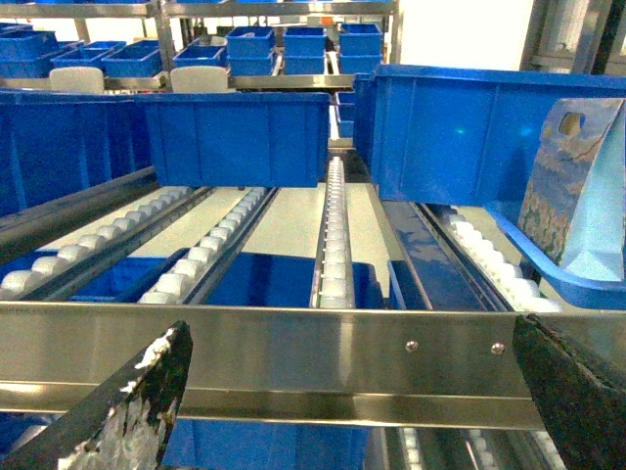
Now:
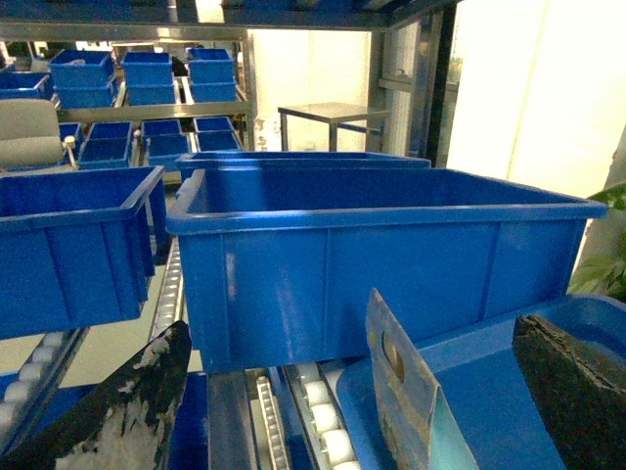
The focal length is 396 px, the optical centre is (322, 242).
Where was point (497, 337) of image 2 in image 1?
out of view
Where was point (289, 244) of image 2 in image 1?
[464, 94]
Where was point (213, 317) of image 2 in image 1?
[396, 149]
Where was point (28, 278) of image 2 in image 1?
[250, 141]
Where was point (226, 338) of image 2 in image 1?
[402, 167]
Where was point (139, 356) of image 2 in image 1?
on the gripper
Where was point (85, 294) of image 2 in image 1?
[283, 160]
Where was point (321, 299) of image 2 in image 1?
[480, 147]
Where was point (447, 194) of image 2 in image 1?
hidden
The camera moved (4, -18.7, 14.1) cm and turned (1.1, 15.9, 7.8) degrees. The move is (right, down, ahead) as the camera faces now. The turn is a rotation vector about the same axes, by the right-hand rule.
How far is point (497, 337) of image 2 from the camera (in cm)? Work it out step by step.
Same point in image 1: out of view, so can't triangulate
Depth by eye ≈ 45.4 cm
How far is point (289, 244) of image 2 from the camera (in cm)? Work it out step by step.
Same point in image 1: (464, 94)
Lens distortion: small
With the camera's turn undone = (464, 94) rotated by (-1.1, -15.9, -7.8) degrees = (329, 100)
Disparity in y = 100 - 244 = -144 px
Pixels from centre = 100 - 242 = -142 px
Depth = (focal length · move down - pixels from centre · move ahead) / disparity = (396 · (-18.7) - (-142) · 14.1) / (-144) = (-7405.2 - (-2002.2)) / (-144) = -5403 / (-144) = 37.5 cm
